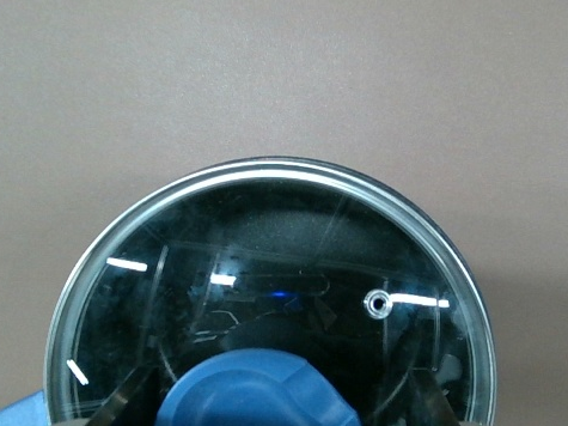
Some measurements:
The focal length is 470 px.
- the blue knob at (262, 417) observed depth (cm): 13.4
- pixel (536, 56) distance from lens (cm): 24.5
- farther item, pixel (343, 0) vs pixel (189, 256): pixel (343, 0)
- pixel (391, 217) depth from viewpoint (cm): 17.6
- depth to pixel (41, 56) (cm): 26.1
